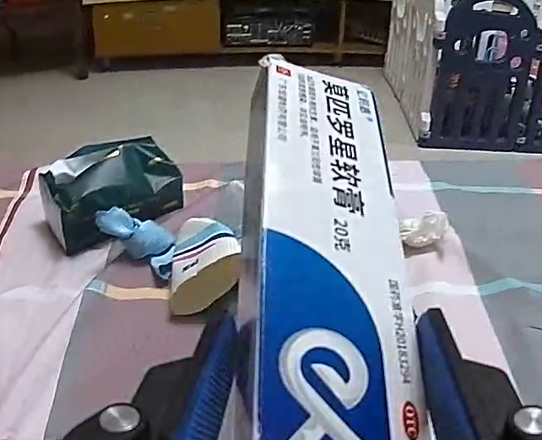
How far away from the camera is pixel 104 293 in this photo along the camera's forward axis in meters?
0.503

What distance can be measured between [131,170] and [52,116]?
1696 mm

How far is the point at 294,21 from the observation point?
2.349 m

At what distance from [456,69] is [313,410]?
1.731 metres

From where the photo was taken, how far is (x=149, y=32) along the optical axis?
2.277m

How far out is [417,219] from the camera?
62.0 centimetres

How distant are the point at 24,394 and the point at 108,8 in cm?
218.7

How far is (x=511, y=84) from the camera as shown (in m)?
1.639

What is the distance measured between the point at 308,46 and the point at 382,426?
2476mm

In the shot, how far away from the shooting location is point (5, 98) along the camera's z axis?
2.222m

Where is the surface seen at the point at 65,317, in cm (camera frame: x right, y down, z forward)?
(-20.2, 9.6, 47.5)

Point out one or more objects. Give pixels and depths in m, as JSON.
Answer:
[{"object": "white-and-blue ointment box", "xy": [323, 294], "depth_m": 0.110}]

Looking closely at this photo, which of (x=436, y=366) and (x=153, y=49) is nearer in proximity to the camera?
(x=436, y=366)

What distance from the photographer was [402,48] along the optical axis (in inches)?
80.82

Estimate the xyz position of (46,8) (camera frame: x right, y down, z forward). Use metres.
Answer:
(-1.084, -0.969, 2.142)

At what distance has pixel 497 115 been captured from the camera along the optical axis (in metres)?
1.717

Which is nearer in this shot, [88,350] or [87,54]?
[88,350]

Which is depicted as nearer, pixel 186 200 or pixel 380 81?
pixel 186 200
